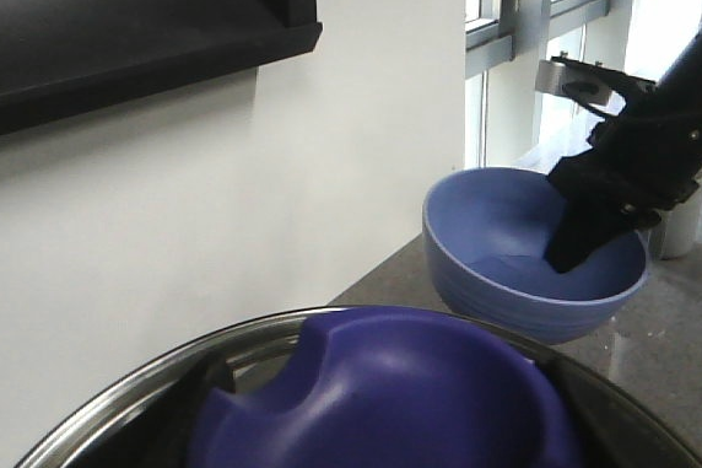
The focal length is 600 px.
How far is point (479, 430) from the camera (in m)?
0.101
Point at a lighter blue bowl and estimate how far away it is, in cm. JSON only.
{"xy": [490, 218], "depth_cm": 47.2}
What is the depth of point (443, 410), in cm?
10.4
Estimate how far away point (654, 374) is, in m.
0.577
